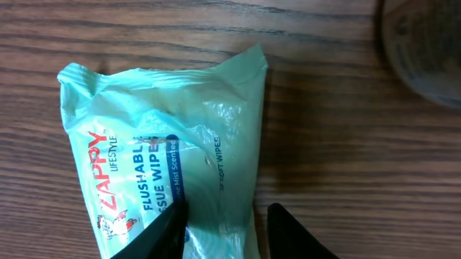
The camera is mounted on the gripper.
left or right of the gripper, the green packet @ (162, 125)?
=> left
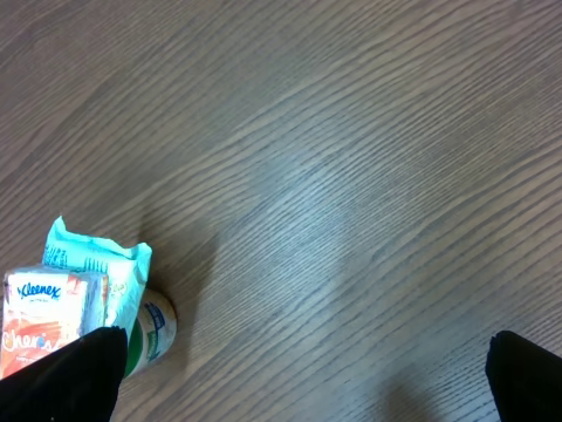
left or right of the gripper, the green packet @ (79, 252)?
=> left
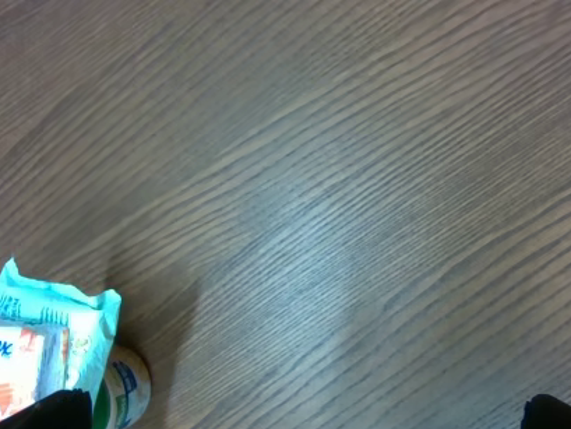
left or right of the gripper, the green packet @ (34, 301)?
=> left
